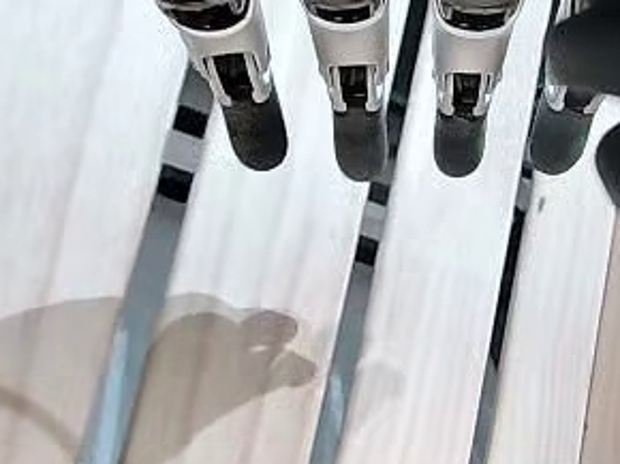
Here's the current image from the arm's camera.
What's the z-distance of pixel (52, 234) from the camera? Around 21.1 centimetres.
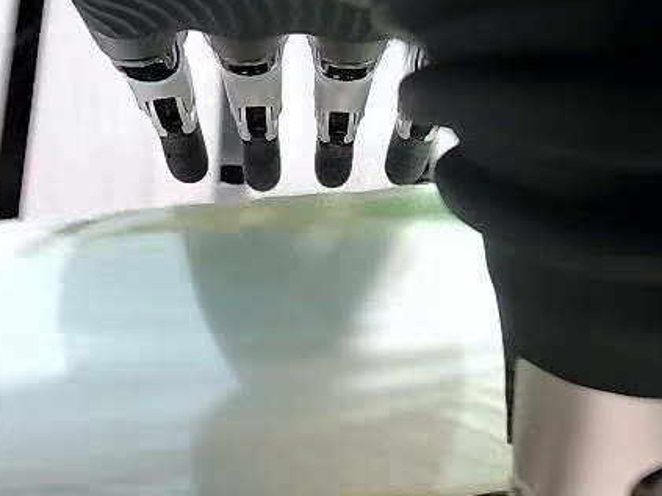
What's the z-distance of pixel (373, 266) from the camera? Around 10.7 centimetres.
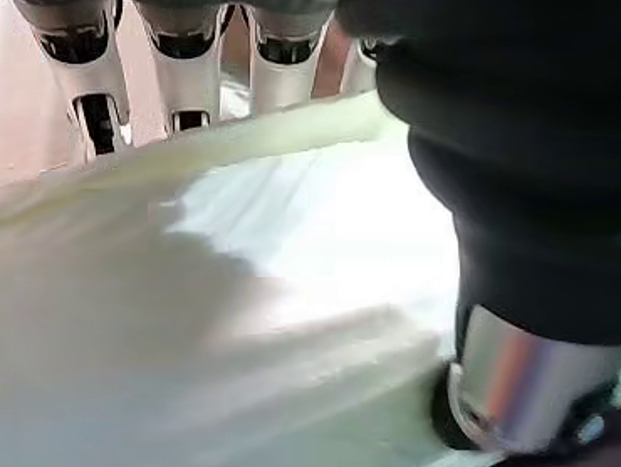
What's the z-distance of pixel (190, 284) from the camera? Around 10.4 centimetres.
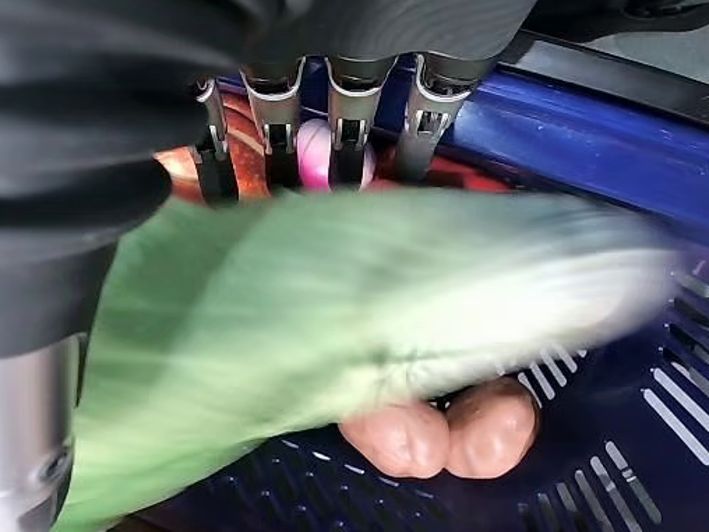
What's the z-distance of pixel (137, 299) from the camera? Around 9.3 centimetres.
